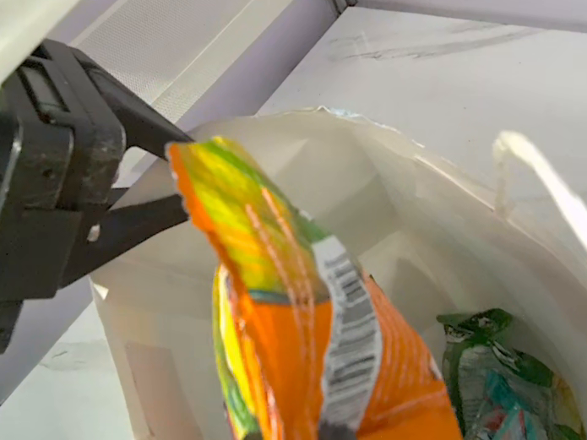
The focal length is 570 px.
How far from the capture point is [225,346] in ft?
0.314

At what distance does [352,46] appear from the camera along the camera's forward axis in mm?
790

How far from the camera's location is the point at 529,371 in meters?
0.319

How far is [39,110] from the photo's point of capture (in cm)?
14.7

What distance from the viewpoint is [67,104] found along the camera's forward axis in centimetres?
15.5

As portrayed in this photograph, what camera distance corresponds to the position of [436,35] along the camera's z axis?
72.5 centimetres

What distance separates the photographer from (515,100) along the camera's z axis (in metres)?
0.607

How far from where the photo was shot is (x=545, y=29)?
68.8cm

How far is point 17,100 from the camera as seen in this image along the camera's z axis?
14.5 centimetres
